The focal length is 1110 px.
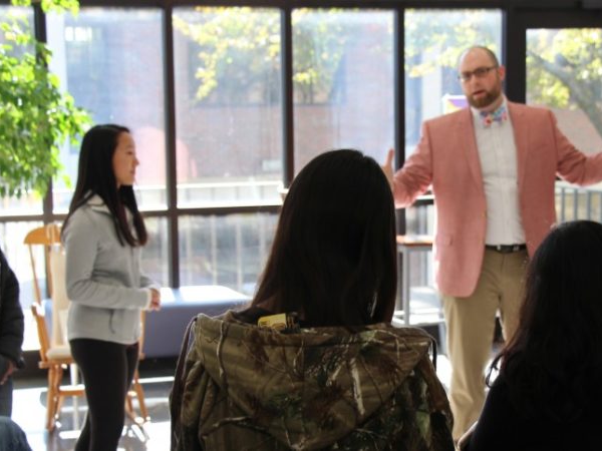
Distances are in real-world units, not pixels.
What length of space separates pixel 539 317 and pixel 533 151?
255 centimetres

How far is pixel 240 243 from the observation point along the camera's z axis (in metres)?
7.02

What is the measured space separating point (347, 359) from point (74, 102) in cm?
506

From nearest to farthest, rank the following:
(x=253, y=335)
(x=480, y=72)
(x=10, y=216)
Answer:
1. (x=253, y=335)
2. (x=480, y=72)
3. (x=10, y=216)

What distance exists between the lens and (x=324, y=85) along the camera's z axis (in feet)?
23.0

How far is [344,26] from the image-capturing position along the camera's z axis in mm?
6988

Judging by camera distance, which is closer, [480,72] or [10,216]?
[480,72]

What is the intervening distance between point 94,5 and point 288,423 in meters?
5.11

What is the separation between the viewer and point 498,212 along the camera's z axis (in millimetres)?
4450

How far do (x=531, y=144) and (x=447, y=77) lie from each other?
8.98ft

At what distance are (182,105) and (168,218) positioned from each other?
2.29ft

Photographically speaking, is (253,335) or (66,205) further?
(66,205)

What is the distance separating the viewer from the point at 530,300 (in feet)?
6.86

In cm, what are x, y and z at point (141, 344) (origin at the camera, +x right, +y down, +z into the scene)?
(-82, 61, 578)

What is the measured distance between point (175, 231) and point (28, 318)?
1.01 meters

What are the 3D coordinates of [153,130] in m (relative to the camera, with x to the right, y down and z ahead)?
(-0.90, -0.58, 6.79)

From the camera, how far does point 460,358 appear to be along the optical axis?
176 inches

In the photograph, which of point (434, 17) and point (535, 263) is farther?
point (434, 17)

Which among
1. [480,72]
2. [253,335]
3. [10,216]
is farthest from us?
[10,216]

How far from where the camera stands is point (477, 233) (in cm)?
444

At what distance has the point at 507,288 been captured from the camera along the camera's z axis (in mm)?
4440

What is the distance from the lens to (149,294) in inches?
149

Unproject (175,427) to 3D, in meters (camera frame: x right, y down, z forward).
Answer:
(-0.22, 0.36, 1.97)
